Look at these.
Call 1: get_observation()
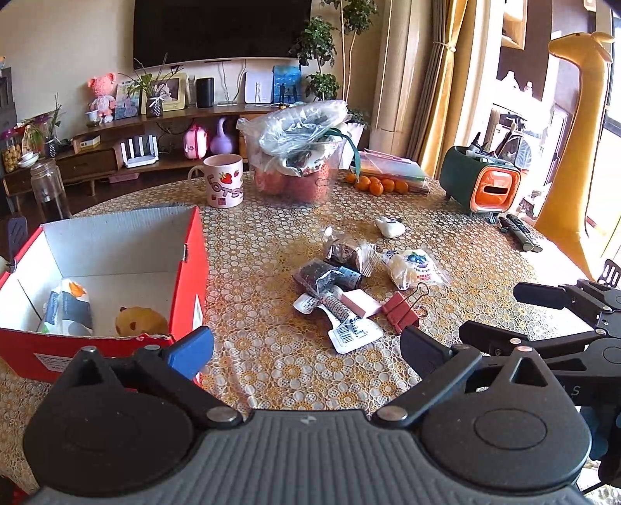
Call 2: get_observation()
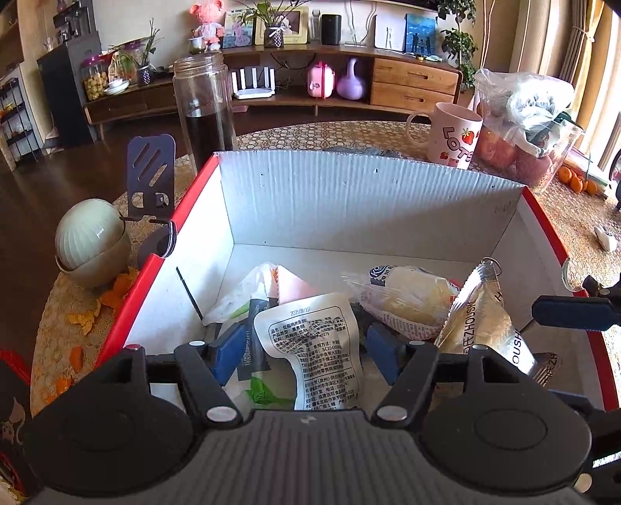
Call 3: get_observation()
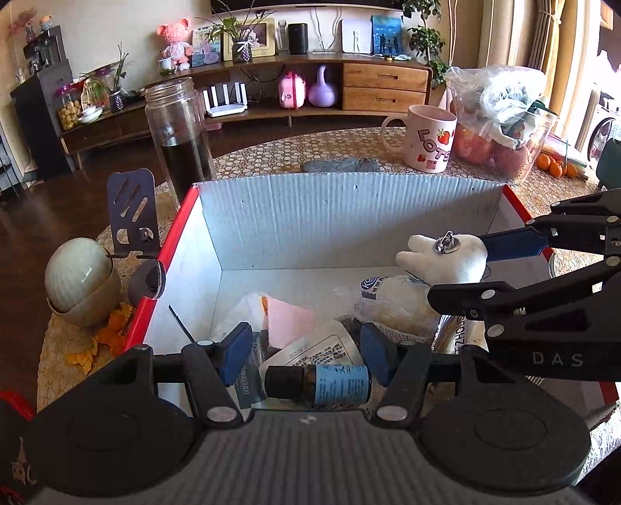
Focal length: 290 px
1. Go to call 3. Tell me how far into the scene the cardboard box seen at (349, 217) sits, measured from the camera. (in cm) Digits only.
24.4
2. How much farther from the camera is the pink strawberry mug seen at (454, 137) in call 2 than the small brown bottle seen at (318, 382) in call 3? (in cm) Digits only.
23.5
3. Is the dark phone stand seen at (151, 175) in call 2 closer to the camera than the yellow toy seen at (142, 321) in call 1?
Yes
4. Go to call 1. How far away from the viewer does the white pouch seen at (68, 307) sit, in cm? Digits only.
26.8
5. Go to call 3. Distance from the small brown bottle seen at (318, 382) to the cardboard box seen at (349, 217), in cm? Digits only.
15.2
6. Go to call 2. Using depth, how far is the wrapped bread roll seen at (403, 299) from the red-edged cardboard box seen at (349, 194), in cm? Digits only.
10.2
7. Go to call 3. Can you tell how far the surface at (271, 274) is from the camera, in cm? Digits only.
28.5
